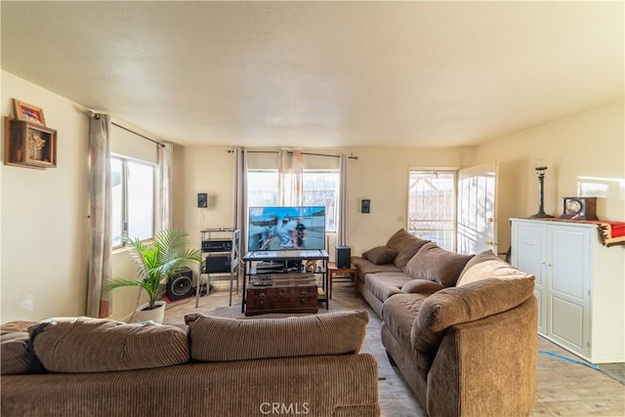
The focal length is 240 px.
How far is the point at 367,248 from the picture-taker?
4434 millimetres

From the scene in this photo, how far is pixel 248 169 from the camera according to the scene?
4.31m

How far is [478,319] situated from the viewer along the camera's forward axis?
1.36 meters

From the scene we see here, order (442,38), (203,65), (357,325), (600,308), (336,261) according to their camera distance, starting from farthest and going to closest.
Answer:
(336,261)
(600,308)
(203,65)
(442,38)
(357,325)

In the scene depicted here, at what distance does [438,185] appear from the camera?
4512 mm

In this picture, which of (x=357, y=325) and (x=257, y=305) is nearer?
(x=357, y=325)

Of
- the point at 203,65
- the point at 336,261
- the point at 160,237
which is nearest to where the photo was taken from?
the point at 203,65

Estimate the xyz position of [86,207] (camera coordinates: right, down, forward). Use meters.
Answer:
(-2.31, -0.01, 2.48)

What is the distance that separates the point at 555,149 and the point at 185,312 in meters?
4.97

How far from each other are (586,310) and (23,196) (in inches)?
189

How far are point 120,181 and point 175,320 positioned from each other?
1.89 metres

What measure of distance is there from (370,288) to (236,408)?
2317 millimetres

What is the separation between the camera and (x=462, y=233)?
4.27 meters

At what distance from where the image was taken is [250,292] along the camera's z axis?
2.90 metres

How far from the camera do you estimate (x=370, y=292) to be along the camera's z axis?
3055mm

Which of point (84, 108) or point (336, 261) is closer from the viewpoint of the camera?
point (84, 108)

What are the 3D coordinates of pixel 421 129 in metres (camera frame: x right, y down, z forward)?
(1.43, -1.04, 3.20)

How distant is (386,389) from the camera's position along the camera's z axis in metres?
1.82

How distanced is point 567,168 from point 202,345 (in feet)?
12.6

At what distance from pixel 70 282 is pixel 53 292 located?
0.18 m

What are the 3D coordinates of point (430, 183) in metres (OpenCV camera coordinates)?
(2.18, -0.47, 4.52)

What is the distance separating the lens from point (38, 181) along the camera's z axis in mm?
2010

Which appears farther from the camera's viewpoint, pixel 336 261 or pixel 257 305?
pixel 336 261
